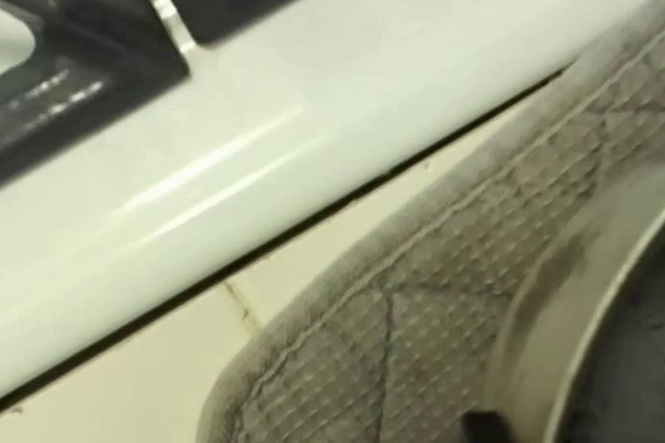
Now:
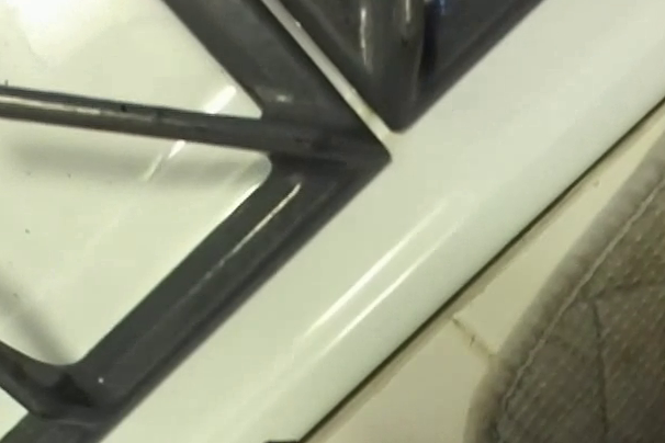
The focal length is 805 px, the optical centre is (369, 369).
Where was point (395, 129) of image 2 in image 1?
[200, 43]
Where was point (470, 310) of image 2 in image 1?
[249, 281]
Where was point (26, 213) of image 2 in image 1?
out of view
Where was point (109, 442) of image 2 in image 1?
out of view
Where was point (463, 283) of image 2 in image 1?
[249, 244]
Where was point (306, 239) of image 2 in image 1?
[65, 143]
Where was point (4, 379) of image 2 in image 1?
out of view
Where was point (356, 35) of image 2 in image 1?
out of view
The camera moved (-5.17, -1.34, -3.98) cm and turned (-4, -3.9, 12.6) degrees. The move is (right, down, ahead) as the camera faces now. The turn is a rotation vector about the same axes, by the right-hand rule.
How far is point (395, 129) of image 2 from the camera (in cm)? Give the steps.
Match in image 1: (200, 43)
Lens distortion: small
With the camera's turn undone = (200, 43) rotated by (4, 3.9, -12.6) degrees = (178, 22)
Parallax in x = 178 - 395 = -217 px
Pixels from centre = 178 - 369 = -191 px
Depth = (focal length * move right - pixels from centre * move ahead) / parallax = (805 * (-5.17) - (-191) * (-3.98)) / (-217) = (-4161.85 - 760.18) / (-217) = -4922.03 / (-217) = 22.7 cm
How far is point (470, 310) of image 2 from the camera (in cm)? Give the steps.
Match in image 1: (249, 281)
Lens distortion: small
With the camera's turn undone = (249, 281) rotated by (4, 3.9, -12.6) degrees = (281, 247)
Parallax in x = 281 - 470 = -189 px
Pixels from centre = 281 - 369 = -88 px
Depth = (focal length * move right - pixels from centre * move ahead) / parallax = (805 * (-5.17) - (-88) * (-3.98)) / (-189) = (-4161.85 - 350.24) / (-189) = -4512.09 / (-189) = 23.9 cm
